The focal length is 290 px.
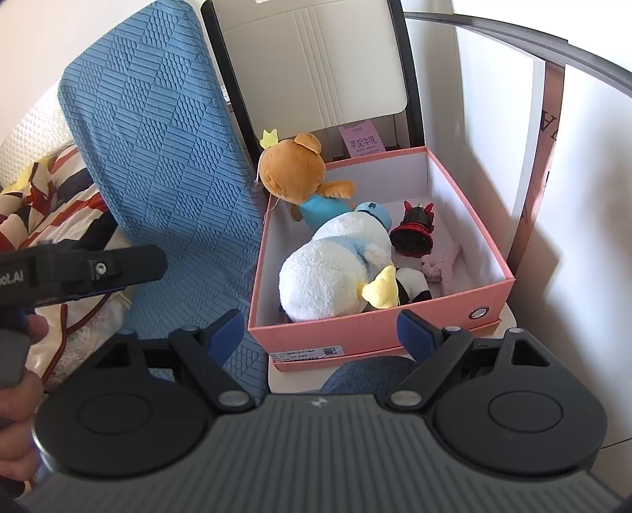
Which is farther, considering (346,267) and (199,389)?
(346,267)

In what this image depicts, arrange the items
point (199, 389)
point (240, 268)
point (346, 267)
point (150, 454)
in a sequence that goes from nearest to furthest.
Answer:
point (150, 454)
point (199, 389)
point (346, 267)
point (240, 268)

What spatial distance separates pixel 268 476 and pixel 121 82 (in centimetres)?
55.2

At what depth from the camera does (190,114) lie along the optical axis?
398 millimetres

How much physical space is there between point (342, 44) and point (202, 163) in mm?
329

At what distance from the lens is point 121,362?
0.073 metres

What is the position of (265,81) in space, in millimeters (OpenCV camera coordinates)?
(-101, -302, 451)

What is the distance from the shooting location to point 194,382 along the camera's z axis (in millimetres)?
65

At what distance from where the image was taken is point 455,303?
0.922ft

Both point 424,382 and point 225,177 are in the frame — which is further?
point 225,177

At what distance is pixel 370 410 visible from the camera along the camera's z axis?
0.054 metres

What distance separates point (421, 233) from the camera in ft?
1.392

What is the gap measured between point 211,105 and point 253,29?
0.554 ft

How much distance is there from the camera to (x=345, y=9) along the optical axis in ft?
1.302

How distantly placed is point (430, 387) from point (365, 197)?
0.534 metres

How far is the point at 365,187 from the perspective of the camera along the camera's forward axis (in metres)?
0.557

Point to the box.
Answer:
[355, 330]

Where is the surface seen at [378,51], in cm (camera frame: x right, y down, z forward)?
(10.4, -37.8, 45.1)
